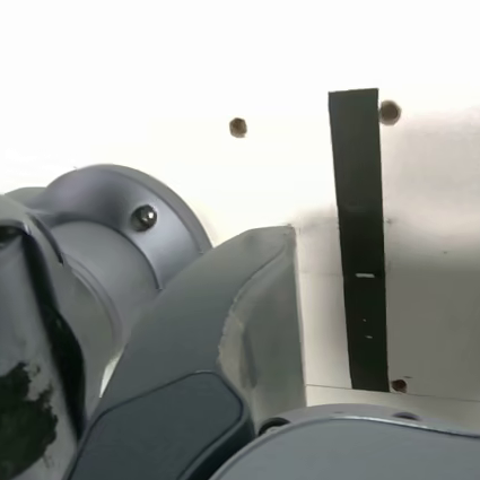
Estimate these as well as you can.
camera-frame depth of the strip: 19.9cm.
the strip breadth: 1.9cm.
